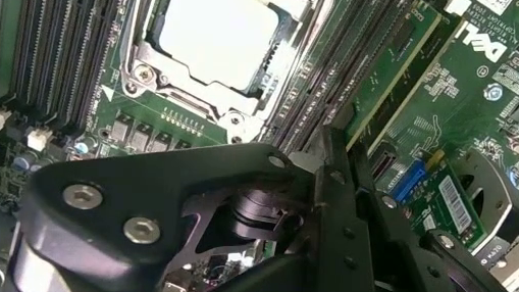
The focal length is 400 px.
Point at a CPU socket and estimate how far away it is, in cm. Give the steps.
Position in the image: (230, 8)
Edges: (129, 11), (308, 48)
Size in the image = √((308 − 129)² + (48 − 11)²) = 183 px
True size ≈ 7.9 cm
Depth = focal length × true size ÷ size in the image = 400 × 7.9 ÷ 183 = 17.3 cm
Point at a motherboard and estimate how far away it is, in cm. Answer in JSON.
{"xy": [472, 56], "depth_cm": 17.7}
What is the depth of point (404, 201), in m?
0.20
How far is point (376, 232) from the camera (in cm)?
11.4
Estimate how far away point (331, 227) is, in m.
0.09
